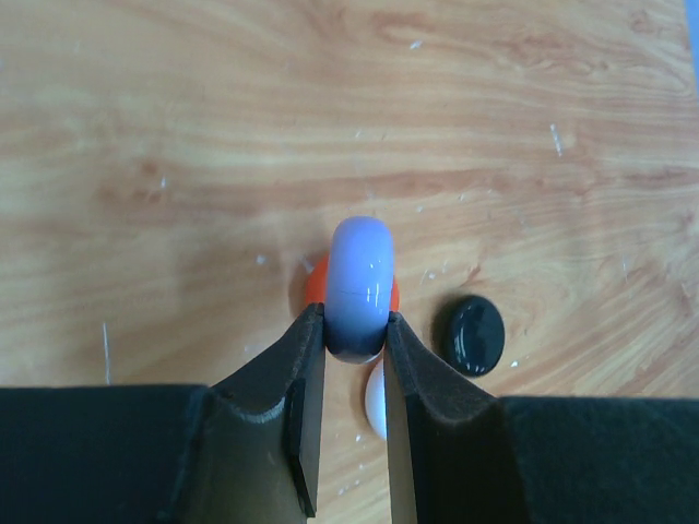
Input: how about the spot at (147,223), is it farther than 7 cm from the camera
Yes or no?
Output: yes
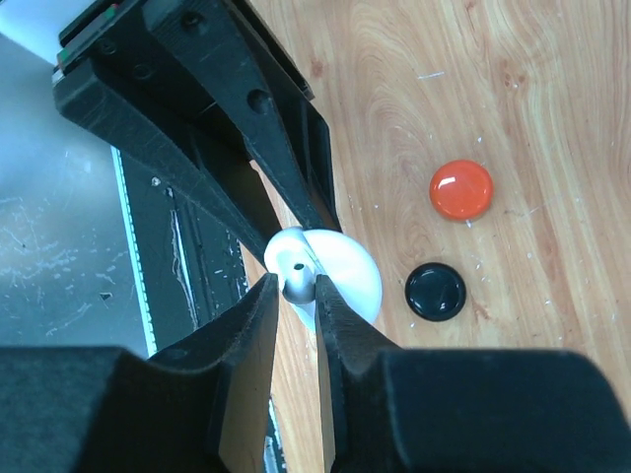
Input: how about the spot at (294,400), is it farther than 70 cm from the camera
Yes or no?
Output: no
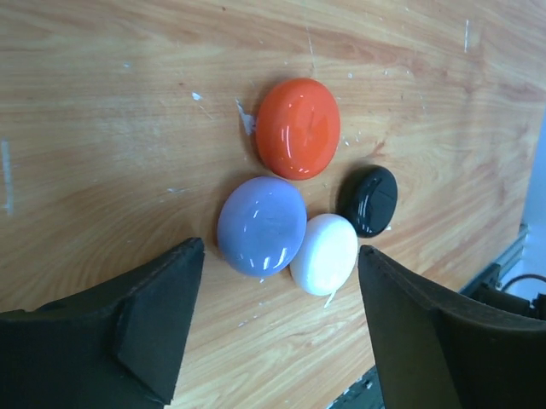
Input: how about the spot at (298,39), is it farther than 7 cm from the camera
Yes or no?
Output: yes
